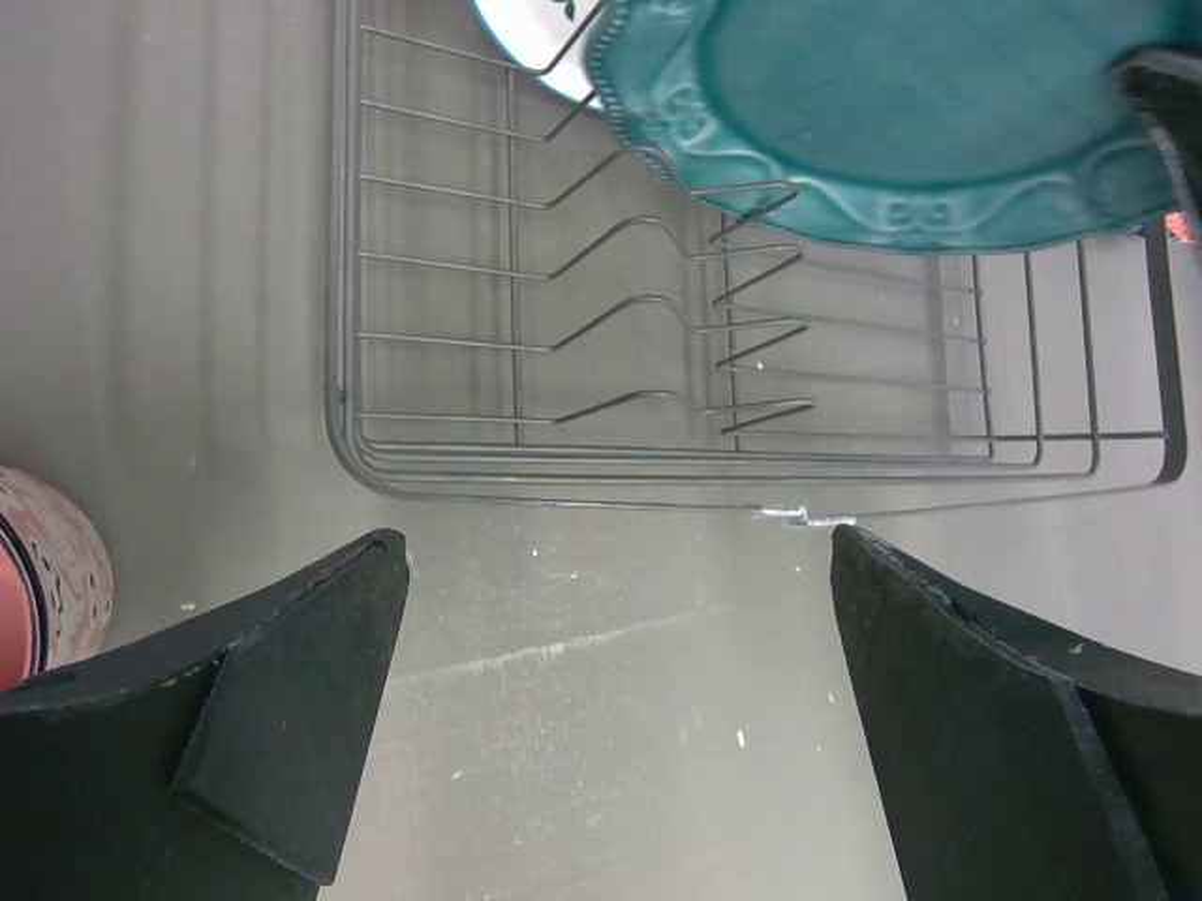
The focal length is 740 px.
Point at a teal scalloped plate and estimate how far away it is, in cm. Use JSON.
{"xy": [932, 126], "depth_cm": 23.8}
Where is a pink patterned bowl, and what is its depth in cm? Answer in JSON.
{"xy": [61, 586], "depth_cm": 15.8}
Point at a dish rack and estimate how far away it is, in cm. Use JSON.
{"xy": [560, 333], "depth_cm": 32.7}
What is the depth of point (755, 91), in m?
0.247
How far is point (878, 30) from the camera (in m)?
0.216
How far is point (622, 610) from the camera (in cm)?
33.1
